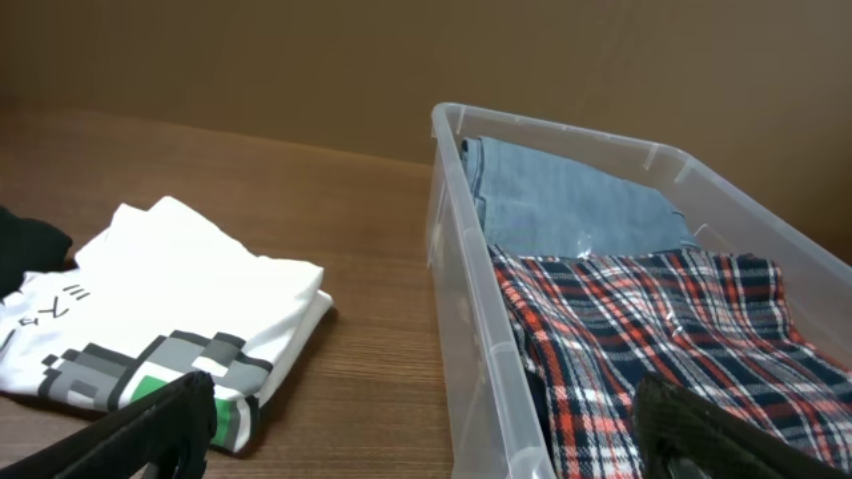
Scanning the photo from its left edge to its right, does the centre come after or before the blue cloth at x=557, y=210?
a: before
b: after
a

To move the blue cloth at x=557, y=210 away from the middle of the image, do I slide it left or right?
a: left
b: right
b

